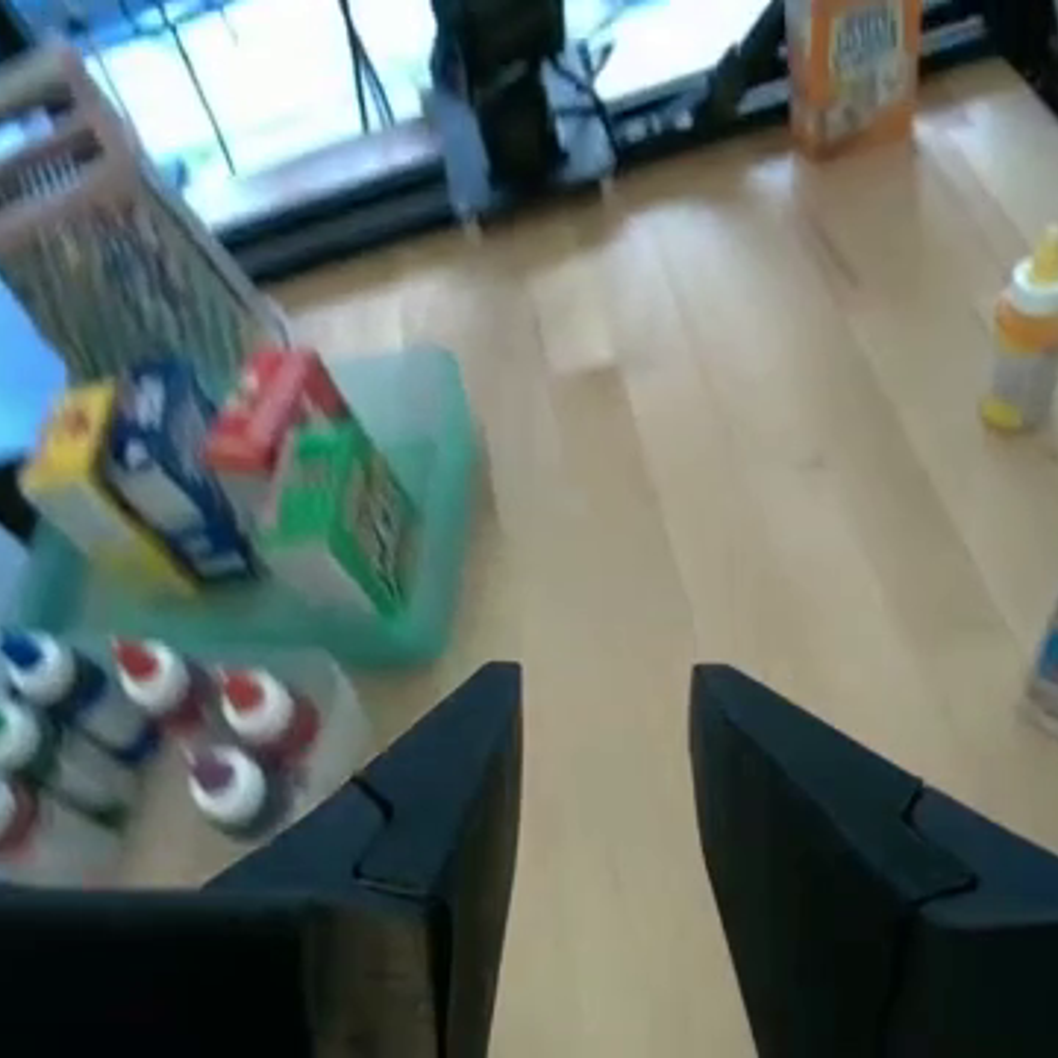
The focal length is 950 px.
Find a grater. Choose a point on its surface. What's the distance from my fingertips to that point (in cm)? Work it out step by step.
Where the fingertips would meet: pixel (602, 705), depth ≈ 11.0 cm
Grater: pixel (136, 295), depth ≈ 60.1 cm
Ahead = object depth - fingertip depth = 60.1 - 11.0 = 49.1 cm
Right of the fingertips ≈ -25.0 cm
Down from the fingertips ≈ -17.3 cm
Distance = sqrt(ahead^2 + right^2 + down^2) = sqrt(49.1^2 + (-25.0)^2 + (-17.3)^2) = 57.8 cm
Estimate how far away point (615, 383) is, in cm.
60.4
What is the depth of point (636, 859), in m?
0.44
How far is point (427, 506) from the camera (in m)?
0.56
